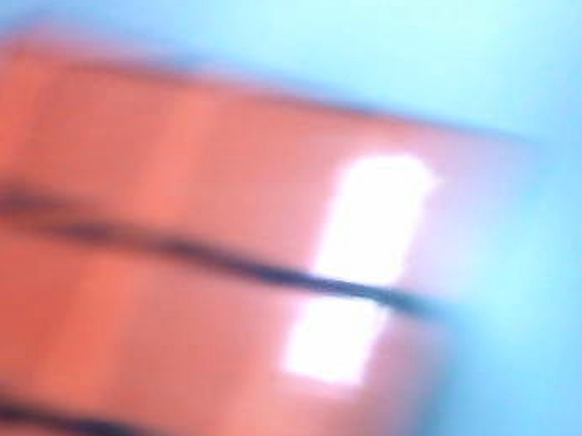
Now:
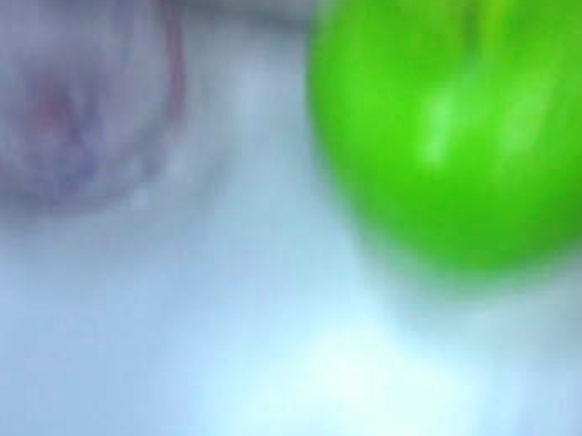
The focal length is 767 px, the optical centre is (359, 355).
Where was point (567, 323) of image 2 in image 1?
out of view
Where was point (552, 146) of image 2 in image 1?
out of view
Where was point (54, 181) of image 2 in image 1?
out of view
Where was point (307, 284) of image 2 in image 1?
out of view
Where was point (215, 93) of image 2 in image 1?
out of view
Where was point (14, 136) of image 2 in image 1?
out of view
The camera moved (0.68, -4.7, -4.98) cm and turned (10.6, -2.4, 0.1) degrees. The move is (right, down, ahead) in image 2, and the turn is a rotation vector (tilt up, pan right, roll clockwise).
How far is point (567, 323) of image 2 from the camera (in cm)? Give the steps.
In image 1: out of view, so can't triangulate
Estimated depth: about 20.4 cm
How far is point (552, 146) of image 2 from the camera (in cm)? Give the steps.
In image 1: out of view, so can't triangulate
Estimated depth: about 15.4 cm
